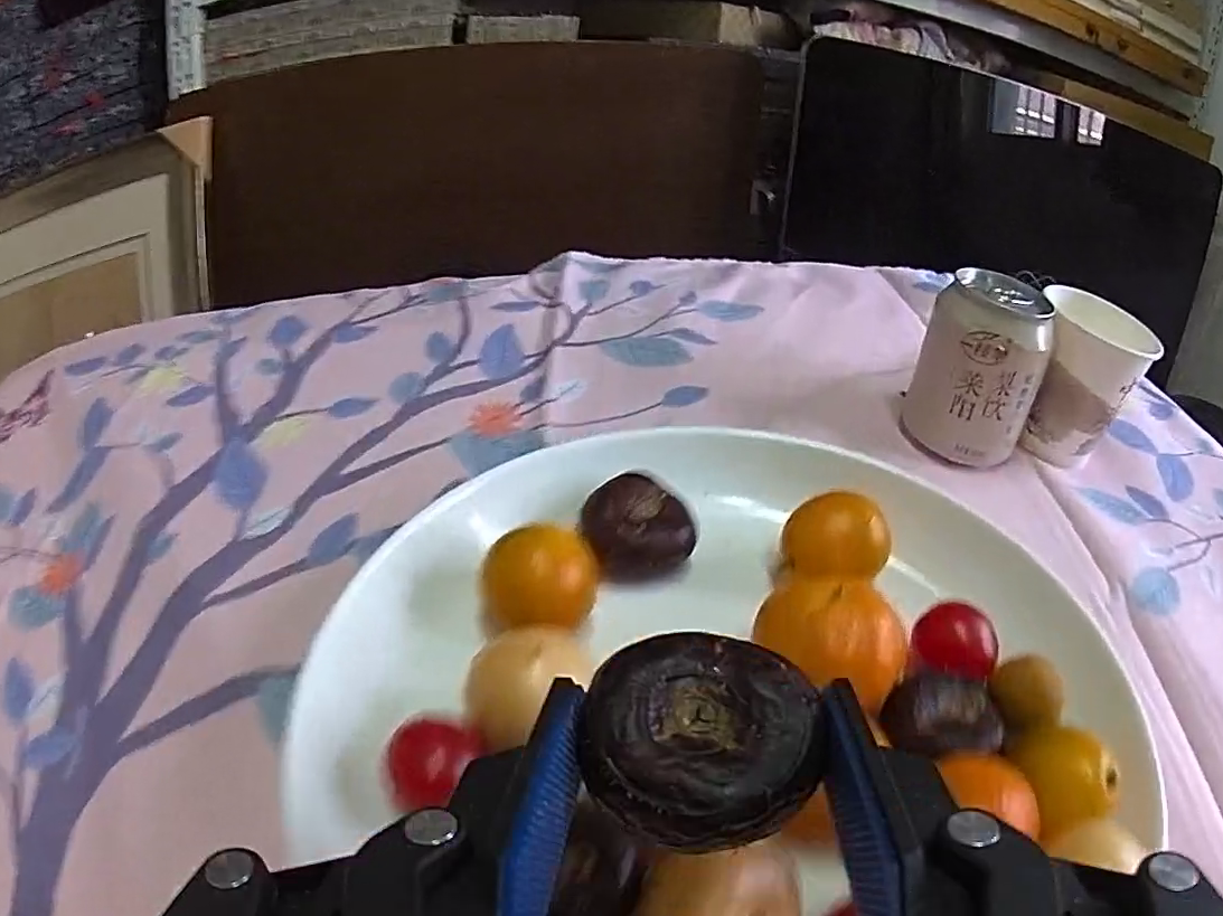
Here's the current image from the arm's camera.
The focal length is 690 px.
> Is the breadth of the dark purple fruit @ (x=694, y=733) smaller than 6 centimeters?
Yes
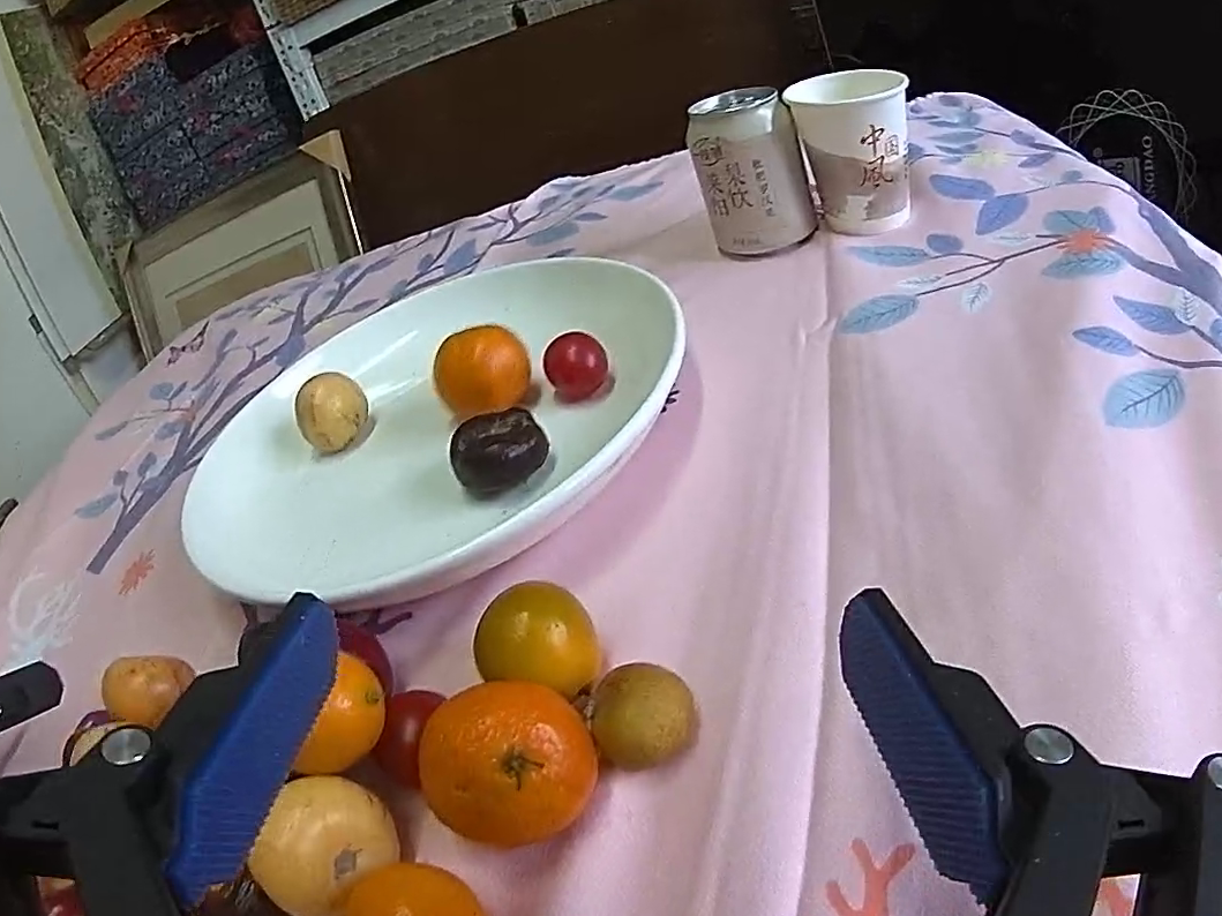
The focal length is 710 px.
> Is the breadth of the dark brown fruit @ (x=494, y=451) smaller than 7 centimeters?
Yes
